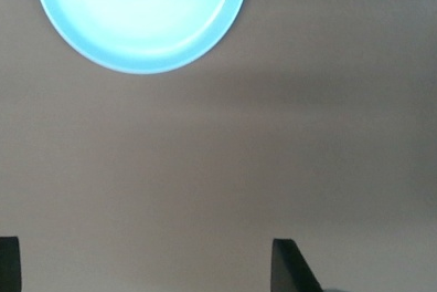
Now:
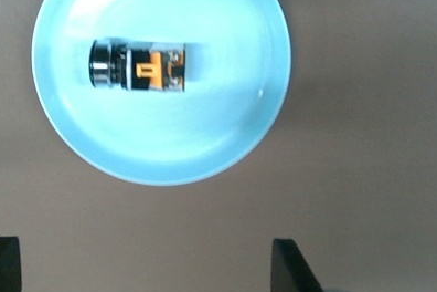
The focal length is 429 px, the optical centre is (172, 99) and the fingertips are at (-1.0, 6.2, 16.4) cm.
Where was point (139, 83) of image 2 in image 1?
out of view
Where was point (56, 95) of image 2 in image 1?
out of view
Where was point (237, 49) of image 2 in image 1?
out of view
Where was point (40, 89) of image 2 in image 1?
out of view
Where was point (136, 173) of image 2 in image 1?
[113, 59]
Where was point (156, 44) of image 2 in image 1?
out of view
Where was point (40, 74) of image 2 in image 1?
out of view
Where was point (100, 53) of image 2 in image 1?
out of view
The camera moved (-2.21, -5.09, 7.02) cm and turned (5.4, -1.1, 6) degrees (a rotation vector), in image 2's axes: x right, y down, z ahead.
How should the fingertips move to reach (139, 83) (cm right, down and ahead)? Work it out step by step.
Match in image 1: out of view, so can't triangulate
Estimated depth ≈ 29.3 cm
Right of the camera = (x − centre x) × depth ÷ focal length = (139 − 172) × 29.3 ÷ 429 = -2.3 cm
Down from the camera = (y − centre y) × depth ÷ focal length = (83 − 99) × 29.3 ÷ 429 = -1.1 cm
From the fingertips = (right, down, depth) − fingertips = (-2.3, -1.1, 29.3) − (-1.0, 6.2, 16.4) = (-1.3, -7.3, 12.9) cm
Between the fingers? no
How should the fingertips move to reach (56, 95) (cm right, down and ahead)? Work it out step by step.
Match in image 1: out of view, so can't triangulate
Estimated depth ≈ 32.1 cm
Right of the camera = (x − centre x) × depth ÷ focal length = (56 − 172) × 32.1 ÷ 429 = -8.7 cm
Down from the camera = (y − centre y) × depth ÷ focal length = (95 − 99) × 32.1 ÷ 429 = -0.3 cm
From the fingertips = (right, down, depth) − fingertips = (-8.7, -0.3, 32.1) − (-1.0, 6.2, 16.4) = (-7.7, -6.5, 15.7) cm
Between the fingers? no
